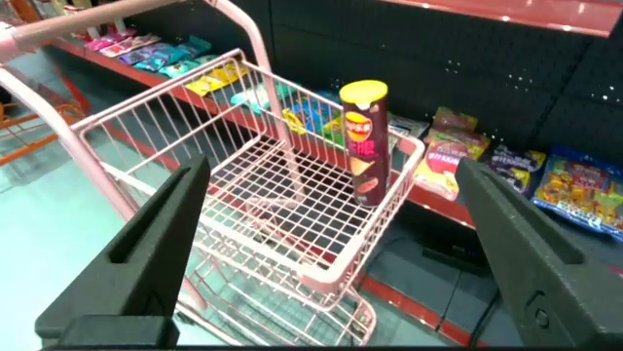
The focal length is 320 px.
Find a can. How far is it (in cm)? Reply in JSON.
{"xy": [366, 159], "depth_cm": 49.5}
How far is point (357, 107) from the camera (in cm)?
44.5
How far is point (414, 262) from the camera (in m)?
1.028
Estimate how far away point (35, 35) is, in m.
0.472
